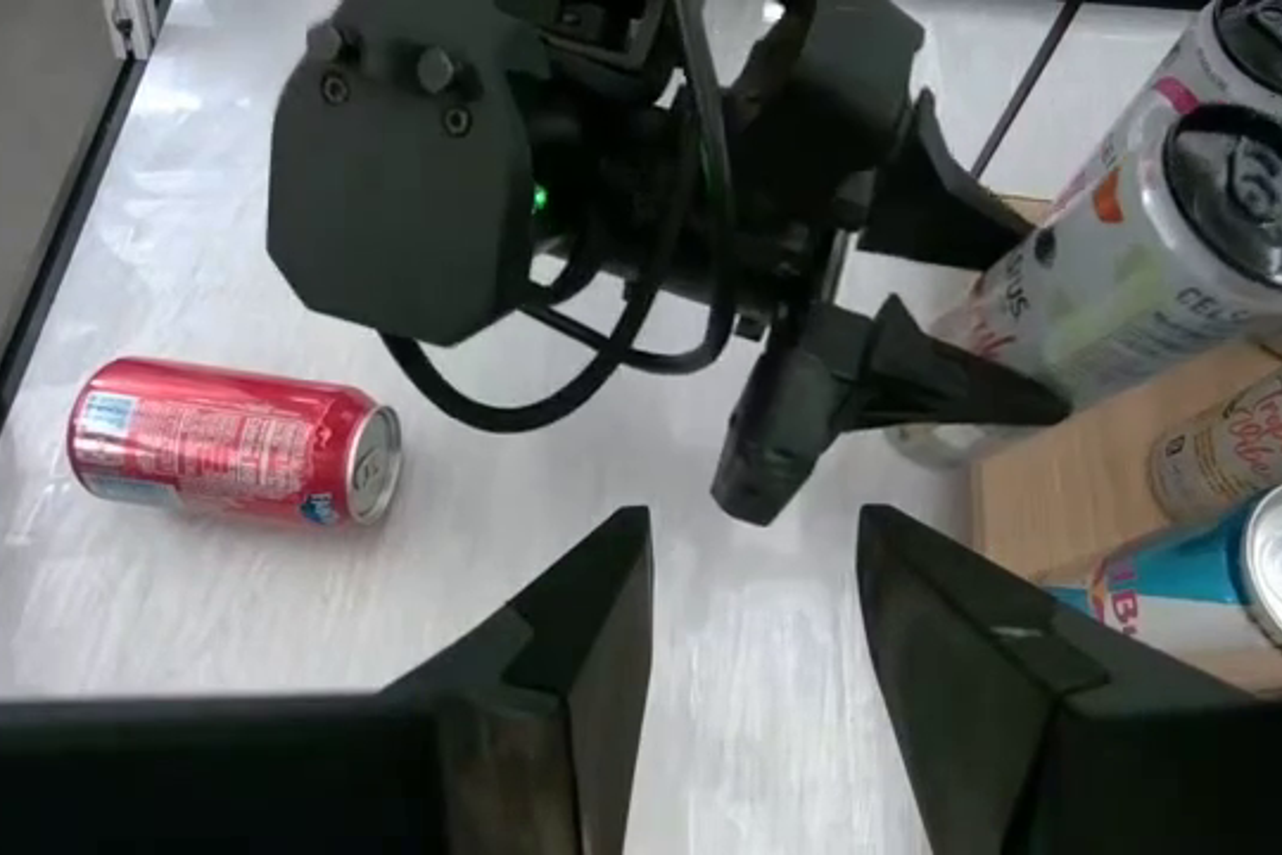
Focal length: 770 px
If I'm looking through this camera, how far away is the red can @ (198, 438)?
~31.2 cm.
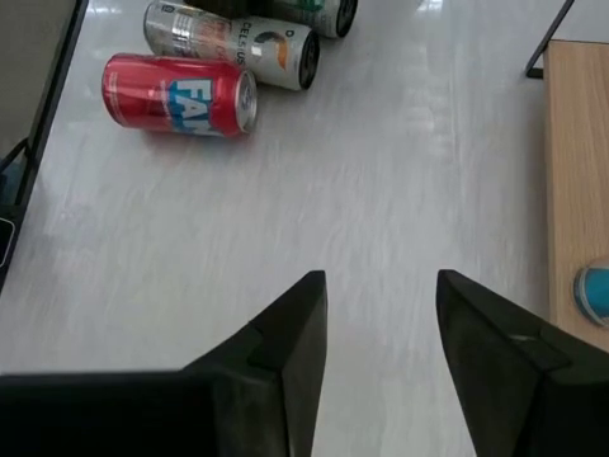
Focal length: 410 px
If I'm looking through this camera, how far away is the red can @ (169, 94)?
~34.1 cm.
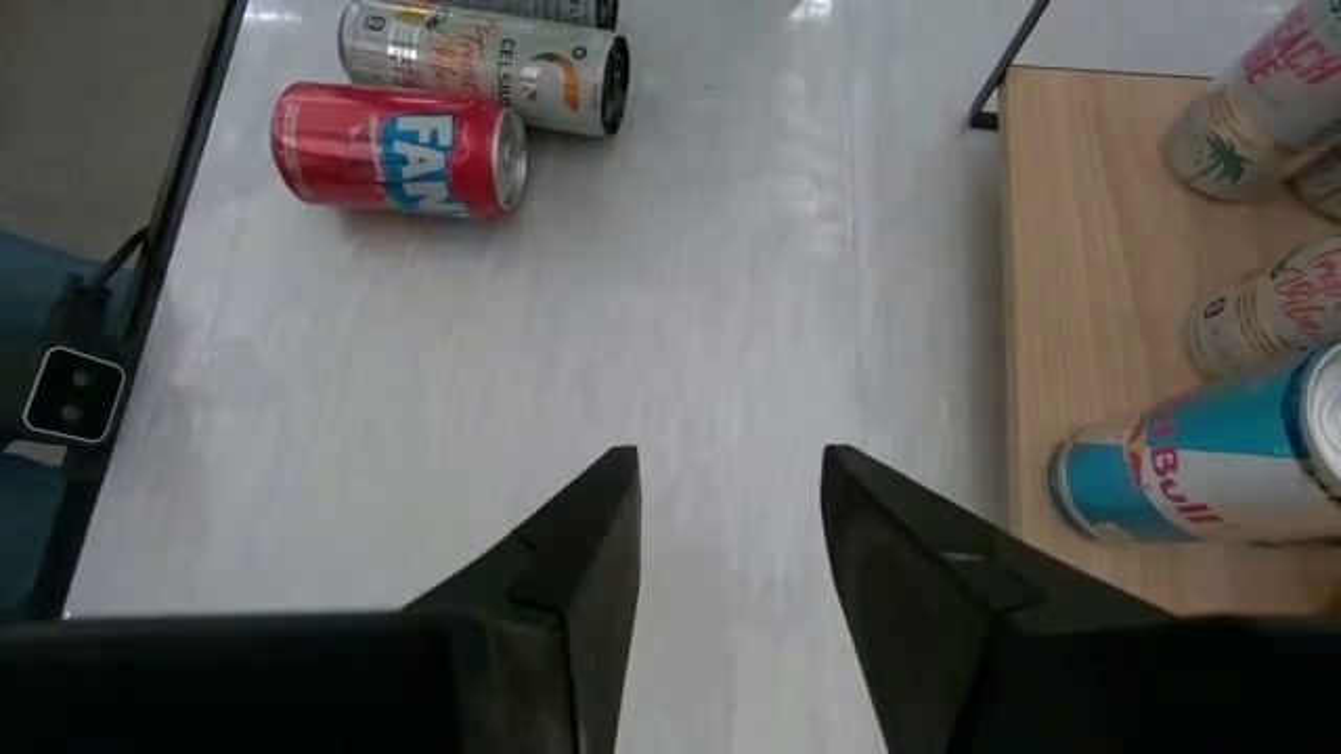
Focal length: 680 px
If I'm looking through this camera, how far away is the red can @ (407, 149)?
~34.0 cm.
